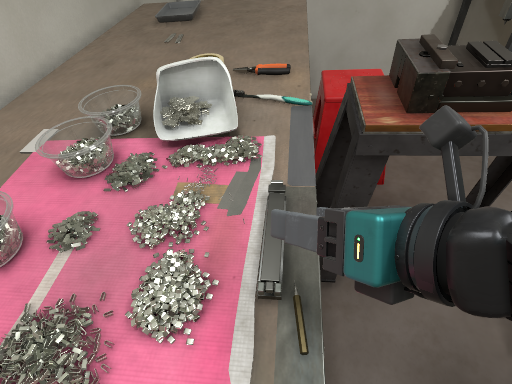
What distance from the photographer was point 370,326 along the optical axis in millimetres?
1045

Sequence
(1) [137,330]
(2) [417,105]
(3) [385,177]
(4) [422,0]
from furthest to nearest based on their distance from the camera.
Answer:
(4) [422,0] > (3) [385,177] > (2) [417,105] > (1) [137,330]

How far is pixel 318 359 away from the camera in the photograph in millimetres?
300

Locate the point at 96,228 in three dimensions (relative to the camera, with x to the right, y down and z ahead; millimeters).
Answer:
(-225, 51, 435)

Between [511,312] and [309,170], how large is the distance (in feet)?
1.144

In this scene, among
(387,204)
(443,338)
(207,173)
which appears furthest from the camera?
(387,204)

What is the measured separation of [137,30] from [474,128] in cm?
121.6

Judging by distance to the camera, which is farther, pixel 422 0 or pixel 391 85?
pixel 422 0

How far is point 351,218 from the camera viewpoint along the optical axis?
0.219m

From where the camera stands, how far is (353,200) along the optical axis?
84.5cm

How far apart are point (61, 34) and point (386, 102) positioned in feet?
3.218

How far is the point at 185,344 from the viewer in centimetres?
31.6

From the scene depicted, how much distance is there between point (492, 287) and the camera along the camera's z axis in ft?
0.571

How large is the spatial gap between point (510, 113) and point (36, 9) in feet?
4.030

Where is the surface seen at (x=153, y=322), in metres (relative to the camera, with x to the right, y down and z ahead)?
(-0.107, 0.137, 0.323)

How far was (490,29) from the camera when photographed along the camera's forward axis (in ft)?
5.850

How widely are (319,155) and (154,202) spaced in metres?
1.107

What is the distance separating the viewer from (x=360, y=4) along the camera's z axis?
176.3cm

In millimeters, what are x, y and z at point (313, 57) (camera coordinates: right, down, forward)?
(372, -870, 1996)

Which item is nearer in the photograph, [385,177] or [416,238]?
[416,238]

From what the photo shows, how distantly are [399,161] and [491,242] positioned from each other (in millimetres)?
1615

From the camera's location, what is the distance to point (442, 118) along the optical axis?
218 mm

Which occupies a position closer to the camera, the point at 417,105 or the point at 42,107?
the point at 417,105
